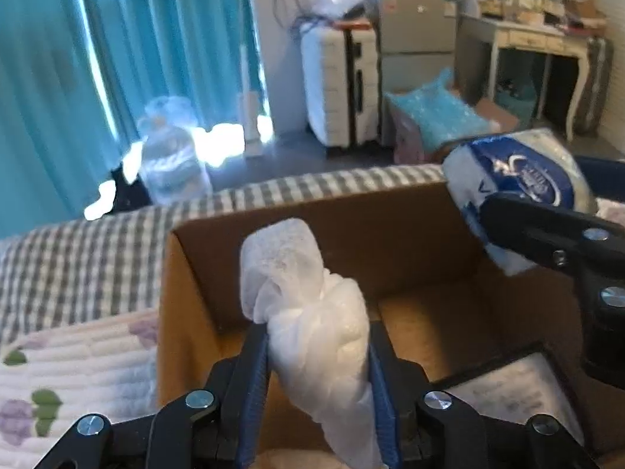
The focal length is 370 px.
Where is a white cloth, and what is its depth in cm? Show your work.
Position in the image: (312, 310)
Opposite edges: (276, 374), (368, 326)
Span in the image = √((368 - 276)² + (374 - 326)²) = 104 px
Actual span ≈ 3.0 cm
Depth = focal length · actual span / span in the image = 370 · 3.0 / 104 = 10.7 cm
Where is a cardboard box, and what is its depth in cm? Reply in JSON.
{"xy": [450, 312], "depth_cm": 26.0}
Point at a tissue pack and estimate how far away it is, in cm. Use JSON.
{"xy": [529, 163], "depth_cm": 12.1}
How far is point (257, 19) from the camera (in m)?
1.62
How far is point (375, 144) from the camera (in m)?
1.80
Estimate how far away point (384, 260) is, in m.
0.23
